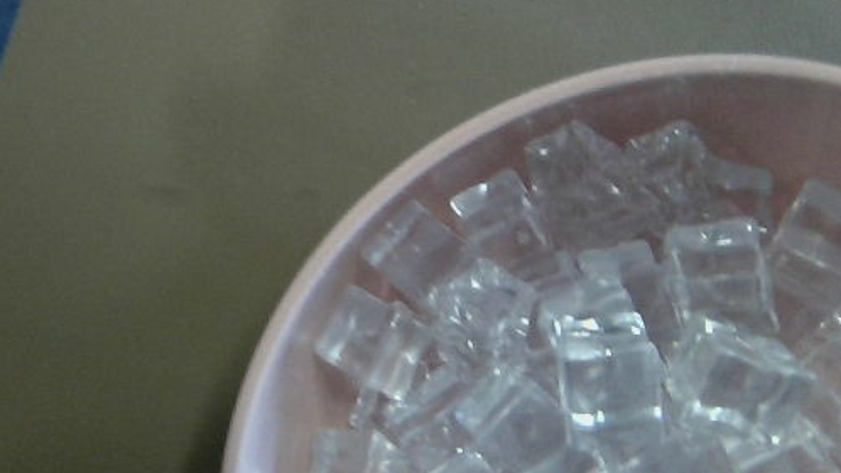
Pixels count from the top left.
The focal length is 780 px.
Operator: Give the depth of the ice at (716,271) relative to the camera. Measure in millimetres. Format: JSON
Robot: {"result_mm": 201}
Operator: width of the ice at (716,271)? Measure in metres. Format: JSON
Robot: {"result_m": 0.026}
